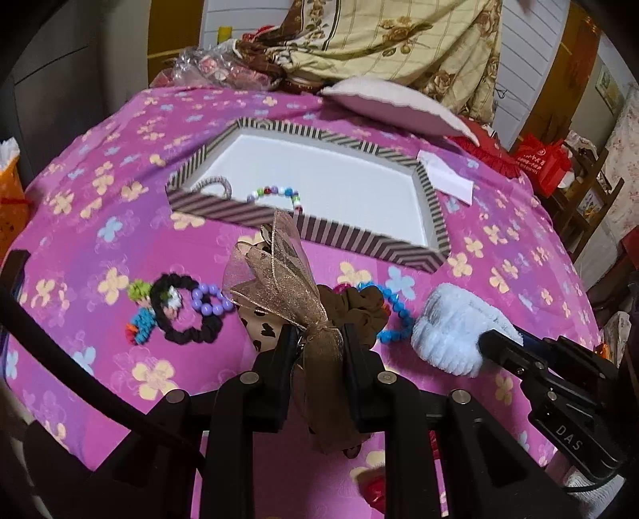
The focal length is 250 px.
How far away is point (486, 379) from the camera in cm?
20.1

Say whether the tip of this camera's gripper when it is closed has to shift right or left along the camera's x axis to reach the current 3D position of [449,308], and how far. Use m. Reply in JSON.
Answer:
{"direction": "right", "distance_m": 0.085}

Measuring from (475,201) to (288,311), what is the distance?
0.48 metres

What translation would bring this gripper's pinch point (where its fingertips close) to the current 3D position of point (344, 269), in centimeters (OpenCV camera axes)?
(2.5, -3.4, 12.1)

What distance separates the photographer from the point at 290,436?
0.15m

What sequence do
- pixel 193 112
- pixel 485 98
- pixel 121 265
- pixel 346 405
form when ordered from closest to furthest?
pixel 346 405
pixel 121 265
pixel 193 112
pixel 485 98

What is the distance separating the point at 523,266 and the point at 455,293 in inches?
13.44

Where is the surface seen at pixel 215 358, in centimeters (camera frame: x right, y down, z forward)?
(-8.3, 7.2, 17.3)

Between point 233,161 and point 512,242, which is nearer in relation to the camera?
point 233,161

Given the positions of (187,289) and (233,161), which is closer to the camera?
(187,289)

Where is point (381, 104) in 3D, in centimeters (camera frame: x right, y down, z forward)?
(13.9, -37.3, 45.7)

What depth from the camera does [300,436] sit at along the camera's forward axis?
0.15 m

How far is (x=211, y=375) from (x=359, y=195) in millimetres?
286

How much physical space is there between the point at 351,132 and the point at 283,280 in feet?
1.60

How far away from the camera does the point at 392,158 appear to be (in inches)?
15.17

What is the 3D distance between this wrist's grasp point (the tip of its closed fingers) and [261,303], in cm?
3.8

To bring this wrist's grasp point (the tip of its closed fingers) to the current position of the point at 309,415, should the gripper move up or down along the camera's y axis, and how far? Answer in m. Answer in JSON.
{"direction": "down", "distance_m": 0.030}

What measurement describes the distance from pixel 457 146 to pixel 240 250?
0.77 metres

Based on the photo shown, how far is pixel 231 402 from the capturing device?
6.4 centimetres

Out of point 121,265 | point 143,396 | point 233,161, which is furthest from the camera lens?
point 233,161

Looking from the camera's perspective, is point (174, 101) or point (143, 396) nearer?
point (143, 396)

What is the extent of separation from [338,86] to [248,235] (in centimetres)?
43.3

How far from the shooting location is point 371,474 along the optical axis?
0.14 m

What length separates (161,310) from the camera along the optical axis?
169 mm

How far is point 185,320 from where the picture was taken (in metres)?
0.18

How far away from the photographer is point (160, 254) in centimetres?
21.5

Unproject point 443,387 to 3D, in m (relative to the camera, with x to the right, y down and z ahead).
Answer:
(0.117, 0.113, 0.192)
